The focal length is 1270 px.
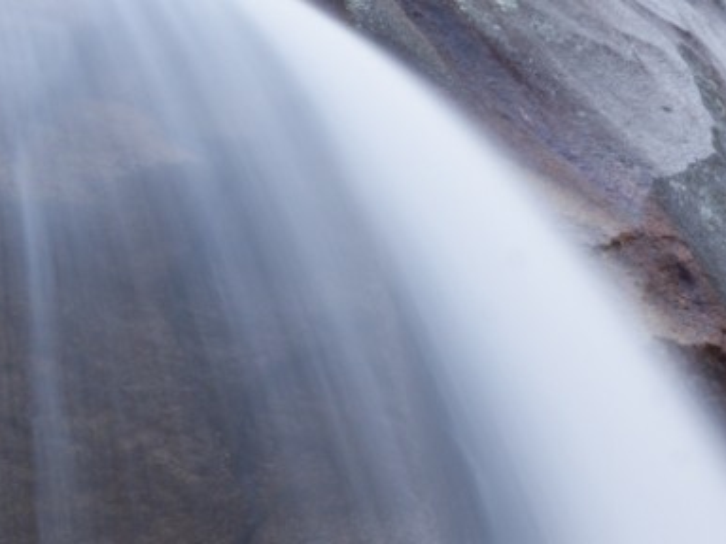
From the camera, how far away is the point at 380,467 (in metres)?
2.91

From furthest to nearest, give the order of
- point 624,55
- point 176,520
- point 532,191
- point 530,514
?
point 624,55 > point 532,191 > point 530,514 > point 176,520

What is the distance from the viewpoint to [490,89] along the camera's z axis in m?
4.30

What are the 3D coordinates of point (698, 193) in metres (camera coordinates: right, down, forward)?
(1.15, -0.27, 4.25)

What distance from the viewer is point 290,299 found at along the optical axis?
303 centimetres

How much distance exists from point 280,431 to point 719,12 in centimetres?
446

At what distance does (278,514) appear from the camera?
2746 millimetres

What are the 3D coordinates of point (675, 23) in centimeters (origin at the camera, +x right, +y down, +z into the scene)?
(137, -110, 547)

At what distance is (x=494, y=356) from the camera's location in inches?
130

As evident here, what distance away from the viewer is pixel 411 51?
4.20 m

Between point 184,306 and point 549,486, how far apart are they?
1.03m

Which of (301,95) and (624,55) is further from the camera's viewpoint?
(624,55)

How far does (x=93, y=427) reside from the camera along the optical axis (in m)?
2.66

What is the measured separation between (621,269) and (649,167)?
662mm

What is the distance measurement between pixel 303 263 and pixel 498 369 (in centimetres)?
59

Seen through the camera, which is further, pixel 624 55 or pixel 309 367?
pixel 624 55

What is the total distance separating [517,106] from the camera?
4308mm

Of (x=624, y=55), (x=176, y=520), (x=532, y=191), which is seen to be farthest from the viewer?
(x=624, y=55)

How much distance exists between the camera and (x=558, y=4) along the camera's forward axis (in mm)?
5061

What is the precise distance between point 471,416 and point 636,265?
0.90 meters

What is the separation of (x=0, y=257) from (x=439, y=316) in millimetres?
1076

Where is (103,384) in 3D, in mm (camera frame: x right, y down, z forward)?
(-528, 232, 2711)

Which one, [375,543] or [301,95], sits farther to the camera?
[301,95]
